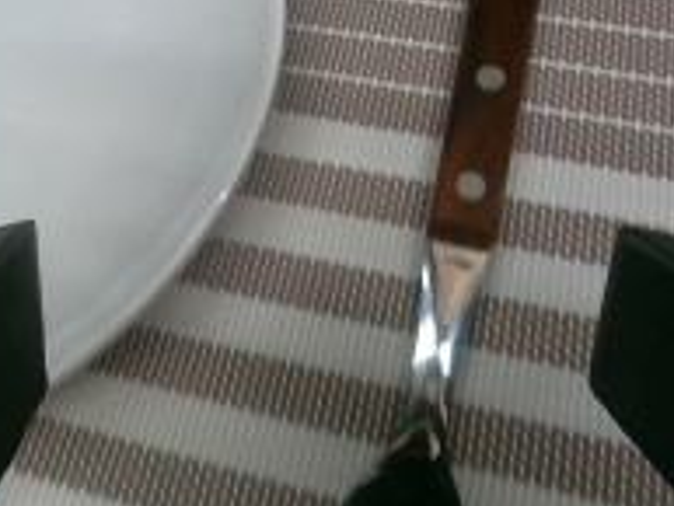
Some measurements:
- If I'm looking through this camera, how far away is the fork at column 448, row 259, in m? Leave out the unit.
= 0.156
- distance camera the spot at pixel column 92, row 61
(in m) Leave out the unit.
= 0.176
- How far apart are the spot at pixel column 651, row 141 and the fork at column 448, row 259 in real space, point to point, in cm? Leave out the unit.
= 5.3
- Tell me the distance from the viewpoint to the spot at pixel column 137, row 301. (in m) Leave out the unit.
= 0.137
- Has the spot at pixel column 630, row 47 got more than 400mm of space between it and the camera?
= nope
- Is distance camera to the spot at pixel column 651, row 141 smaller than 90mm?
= nope
